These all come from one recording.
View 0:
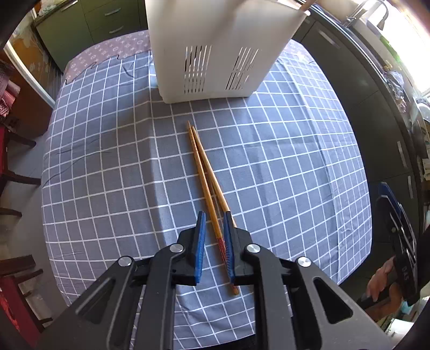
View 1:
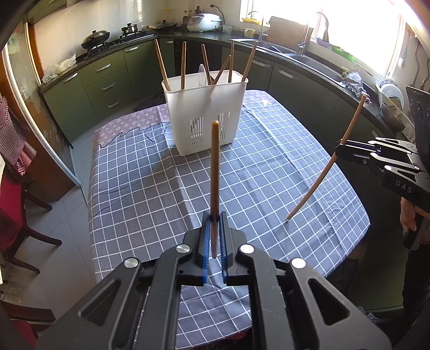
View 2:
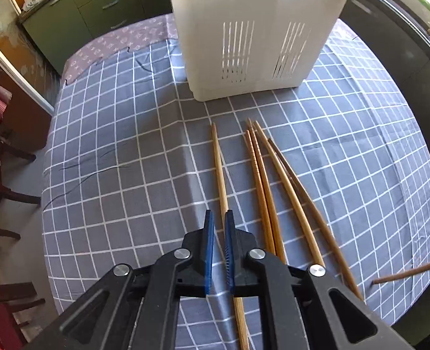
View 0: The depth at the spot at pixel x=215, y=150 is 20 centimeters.
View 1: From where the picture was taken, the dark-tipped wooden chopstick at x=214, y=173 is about 11 centimeters away.
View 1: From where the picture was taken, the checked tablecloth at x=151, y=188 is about 31 centimeters away.
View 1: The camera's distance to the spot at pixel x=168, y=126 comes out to 40 centimeters.
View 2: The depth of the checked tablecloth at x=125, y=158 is 18 centimeters.
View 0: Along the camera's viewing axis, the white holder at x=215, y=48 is 12 centimeters out.
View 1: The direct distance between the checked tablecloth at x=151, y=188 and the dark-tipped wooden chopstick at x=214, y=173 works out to 23 centimeters.
